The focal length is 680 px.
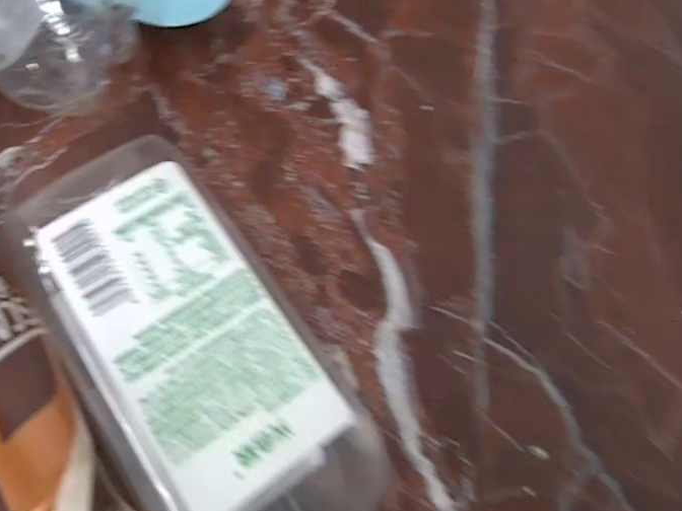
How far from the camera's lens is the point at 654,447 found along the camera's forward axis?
278 mm

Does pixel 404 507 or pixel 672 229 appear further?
pixel 672 229

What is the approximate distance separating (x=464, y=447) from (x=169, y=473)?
4.37 inches

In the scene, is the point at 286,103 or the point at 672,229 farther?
the point at 672,229

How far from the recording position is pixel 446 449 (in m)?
0.253

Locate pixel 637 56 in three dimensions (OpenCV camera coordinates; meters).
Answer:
(0.127, -0.087, 0.360)

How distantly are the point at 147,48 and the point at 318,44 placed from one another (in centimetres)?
7.7

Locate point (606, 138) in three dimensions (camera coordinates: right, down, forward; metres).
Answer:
(0.105, -0.048, 0.332)

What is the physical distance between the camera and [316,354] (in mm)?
210

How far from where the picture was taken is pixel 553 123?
0.328 m

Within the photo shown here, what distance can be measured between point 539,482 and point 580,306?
65mm

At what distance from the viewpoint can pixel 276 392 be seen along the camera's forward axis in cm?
20.0

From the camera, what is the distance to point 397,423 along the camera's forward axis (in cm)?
25.2

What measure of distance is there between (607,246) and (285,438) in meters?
0.168

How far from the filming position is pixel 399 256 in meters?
0.278

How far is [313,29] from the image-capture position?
0.314 m

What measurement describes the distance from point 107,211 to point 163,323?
0.123 ft

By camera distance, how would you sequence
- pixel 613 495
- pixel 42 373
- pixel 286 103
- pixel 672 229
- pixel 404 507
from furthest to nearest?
pixel 672 229 > pixel 286 103 > pixel 613 495 > pixel 404 507 > pixel 42 373

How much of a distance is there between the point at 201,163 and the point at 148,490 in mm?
127

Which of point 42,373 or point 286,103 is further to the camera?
point 286,103

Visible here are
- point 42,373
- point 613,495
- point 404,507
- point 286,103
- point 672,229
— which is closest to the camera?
point 42,373

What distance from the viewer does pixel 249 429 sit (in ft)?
0.632

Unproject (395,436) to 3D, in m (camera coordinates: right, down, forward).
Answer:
(0.014, 0.056, 0.250)
